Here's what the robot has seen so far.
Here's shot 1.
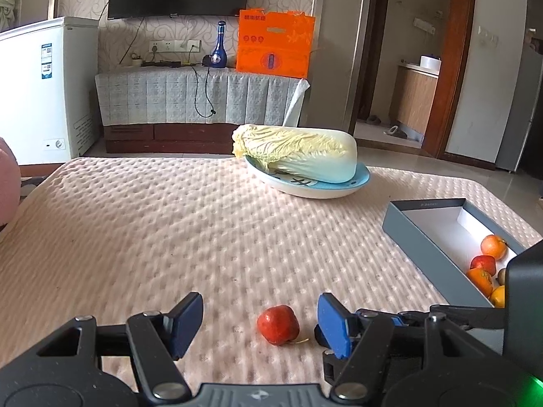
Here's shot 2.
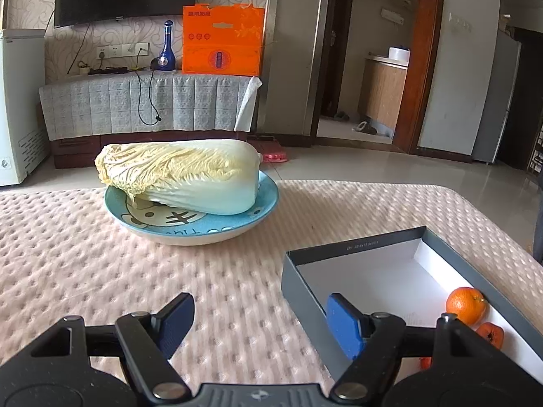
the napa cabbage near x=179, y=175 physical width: 2.9 in
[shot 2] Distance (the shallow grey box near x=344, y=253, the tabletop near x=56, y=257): 11.4 in
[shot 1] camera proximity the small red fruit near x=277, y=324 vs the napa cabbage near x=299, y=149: the small red fruit
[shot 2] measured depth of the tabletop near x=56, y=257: 10.5 in
